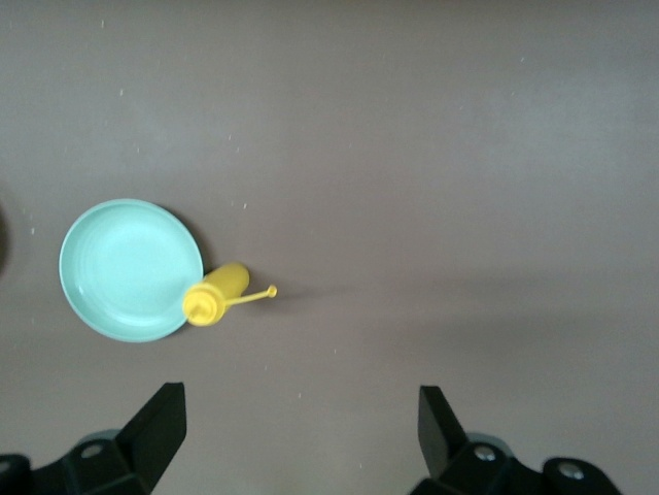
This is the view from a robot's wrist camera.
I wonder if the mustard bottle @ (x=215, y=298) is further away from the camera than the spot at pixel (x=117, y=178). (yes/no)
No.
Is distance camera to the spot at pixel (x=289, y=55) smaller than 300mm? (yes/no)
No.
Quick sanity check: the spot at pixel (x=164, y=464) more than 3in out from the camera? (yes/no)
Yes.
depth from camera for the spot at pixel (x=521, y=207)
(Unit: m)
0.562
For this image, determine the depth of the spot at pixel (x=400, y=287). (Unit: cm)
57.6
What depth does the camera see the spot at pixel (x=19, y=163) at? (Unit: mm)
547
